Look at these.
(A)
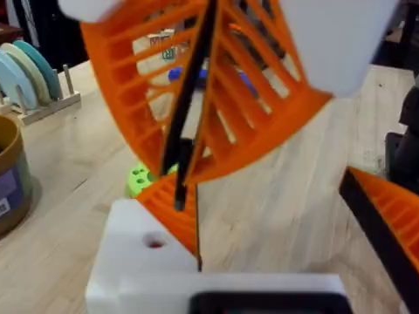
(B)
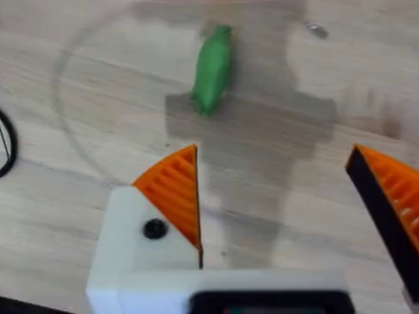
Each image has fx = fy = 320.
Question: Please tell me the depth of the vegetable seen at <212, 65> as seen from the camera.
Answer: 32.4 centimetres

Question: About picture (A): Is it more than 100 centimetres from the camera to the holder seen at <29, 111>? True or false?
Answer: False

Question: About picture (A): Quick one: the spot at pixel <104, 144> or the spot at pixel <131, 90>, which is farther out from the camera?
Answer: The spot at pixel <104, 144>

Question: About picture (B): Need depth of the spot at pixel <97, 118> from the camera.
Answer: 36.6 centimetres

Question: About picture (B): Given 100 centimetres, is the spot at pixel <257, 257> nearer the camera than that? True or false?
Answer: True

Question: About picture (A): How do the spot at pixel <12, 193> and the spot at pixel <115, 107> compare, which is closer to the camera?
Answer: The spot at pixel <115, 107>

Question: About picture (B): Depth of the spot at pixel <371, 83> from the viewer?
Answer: 36.2 centimetres

